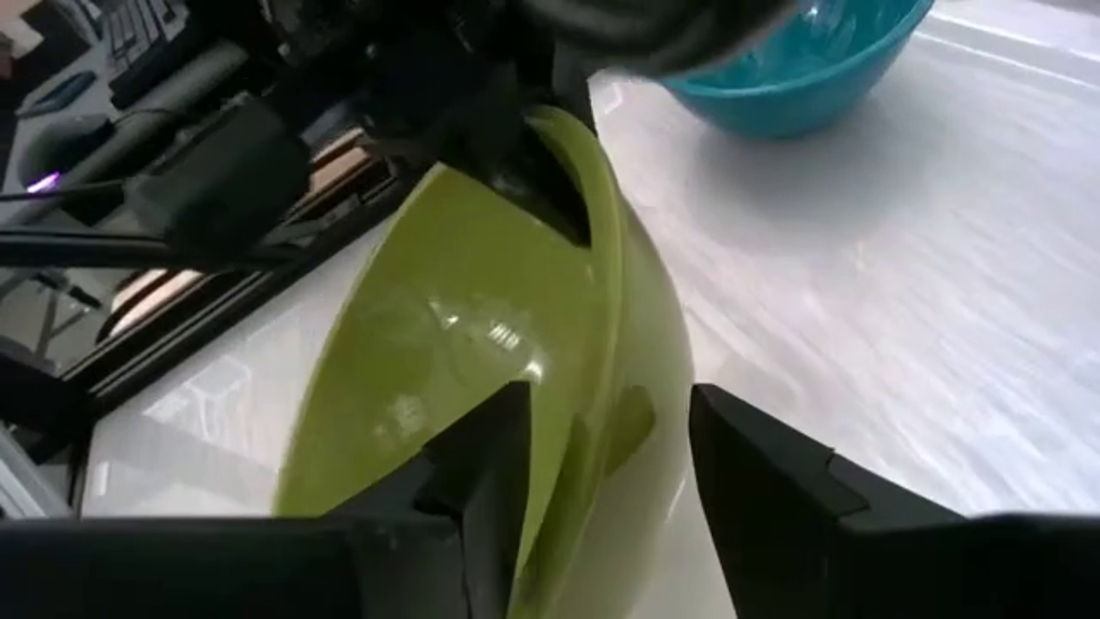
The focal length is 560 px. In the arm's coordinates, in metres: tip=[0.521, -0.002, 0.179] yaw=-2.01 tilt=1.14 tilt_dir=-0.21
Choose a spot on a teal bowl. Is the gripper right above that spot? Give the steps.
Teal bowl: at (777, 93)
Going straight down, the gripper lands at: (762, 615)
Gap right in the image: about 0.080 m
Gap up in the image: about 0.241 m
Image right, in the arm's axes = (cos(yaw), sin(yaw)) = (cos(-2.01), sin(-2.01)) = (-0.425, -0.905)
Image up, in the arm's axes = (-sin(yaw), cos(yaw)) = (0.905, -0.425)
Move = gap right * image right + gap up * image up = 0.080 * (-0.425, -0.905) + 0.241 * (0.905, -0.425) = (0.184, -0.175) m
New position = tip + move = (0.521, -0.002) + (0.184, -0.175) = (0.705, -0.177) m
Length of the move = sqrt(0.184^2 + (-0.175)^2) = 0.254 m
Lined up (within 0.02 m)? 0.254 >= 0.02, so no
